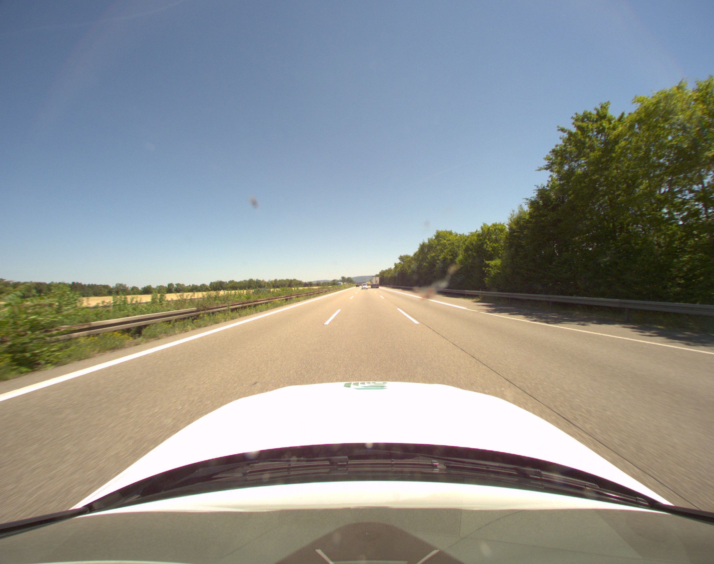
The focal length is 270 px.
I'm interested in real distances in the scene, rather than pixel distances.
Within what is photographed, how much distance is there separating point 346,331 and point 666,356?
7212 millimetres

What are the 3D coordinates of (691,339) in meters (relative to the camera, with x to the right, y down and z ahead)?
(8.18, 1.44, 6.63)

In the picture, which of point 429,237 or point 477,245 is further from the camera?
point 429,237

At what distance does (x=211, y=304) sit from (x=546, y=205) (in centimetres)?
1956

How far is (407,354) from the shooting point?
566 centimetres

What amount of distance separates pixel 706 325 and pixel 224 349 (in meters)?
14.1

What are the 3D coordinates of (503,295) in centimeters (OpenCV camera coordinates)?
(997, 106, 1884)

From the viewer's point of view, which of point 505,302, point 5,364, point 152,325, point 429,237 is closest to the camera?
point 5,364

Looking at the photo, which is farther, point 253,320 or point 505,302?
point 505,302

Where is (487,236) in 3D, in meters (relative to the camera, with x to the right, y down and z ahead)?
(12.22, -4.24, 25.98)

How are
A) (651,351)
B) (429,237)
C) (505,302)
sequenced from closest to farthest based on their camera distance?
1. (651,351)
2. (505,302)
3. (429,237)

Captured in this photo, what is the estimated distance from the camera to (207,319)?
36.1 feet

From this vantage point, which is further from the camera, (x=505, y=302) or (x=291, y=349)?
(x=505, y=302)

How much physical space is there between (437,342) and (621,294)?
10.3 meters

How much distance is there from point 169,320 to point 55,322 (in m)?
3.95

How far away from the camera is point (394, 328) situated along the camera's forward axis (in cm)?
897

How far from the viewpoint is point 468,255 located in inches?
1130

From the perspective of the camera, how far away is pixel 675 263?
32.8 feet

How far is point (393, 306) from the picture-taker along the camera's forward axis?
57.8ft

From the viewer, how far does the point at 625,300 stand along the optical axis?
12075 millimetres

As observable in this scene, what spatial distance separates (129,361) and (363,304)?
14966 mm

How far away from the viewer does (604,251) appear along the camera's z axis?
12.5 meters

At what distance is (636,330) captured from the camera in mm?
7777
